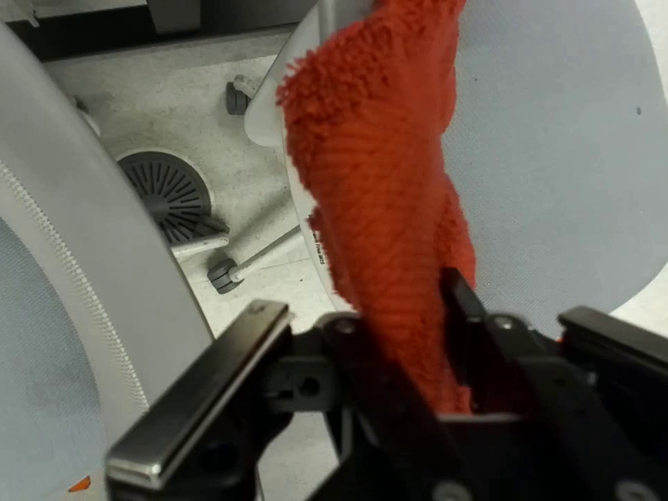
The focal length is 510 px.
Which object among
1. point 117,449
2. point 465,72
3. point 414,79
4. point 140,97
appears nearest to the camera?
point 117,449

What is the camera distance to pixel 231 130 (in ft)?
3.505

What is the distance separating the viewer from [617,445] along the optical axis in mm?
79

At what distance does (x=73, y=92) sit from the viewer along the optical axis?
984 mm

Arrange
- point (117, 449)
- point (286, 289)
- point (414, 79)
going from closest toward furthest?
point (117, 449), point (414, 79), point (286, 289)

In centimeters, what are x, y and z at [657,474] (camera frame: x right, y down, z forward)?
(4.7, 3.2, 7.4)

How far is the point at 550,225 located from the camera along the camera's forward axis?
65.2 centimetres

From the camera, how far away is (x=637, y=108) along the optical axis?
2.184ft

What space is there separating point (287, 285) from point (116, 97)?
517mm

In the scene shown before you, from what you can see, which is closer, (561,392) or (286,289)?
(561,392)

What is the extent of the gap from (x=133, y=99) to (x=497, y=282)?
78.7cm

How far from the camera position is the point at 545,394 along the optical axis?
0.094 meters

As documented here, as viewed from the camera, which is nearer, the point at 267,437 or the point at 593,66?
the point at 267,437

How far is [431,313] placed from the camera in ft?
0.464

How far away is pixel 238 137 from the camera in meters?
1.074

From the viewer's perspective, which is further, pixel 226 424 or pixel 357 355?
pixel 357 355

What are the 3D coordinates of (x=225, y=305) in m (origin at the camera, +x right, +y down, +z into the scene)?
(-0.237, 0.119, 1.109)

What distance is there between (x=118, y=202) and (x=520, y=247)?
0.551 meters

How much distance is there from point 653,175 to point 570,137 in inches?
5.51

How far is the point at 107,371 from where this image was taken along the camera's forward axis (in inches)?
9.87

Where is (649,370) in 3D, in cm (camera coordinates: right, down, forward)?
(6.7, 2.5, 10.8)

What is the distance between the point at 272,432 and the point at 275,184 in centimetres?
102.5

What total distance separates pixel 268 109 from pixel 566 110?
0.371 m
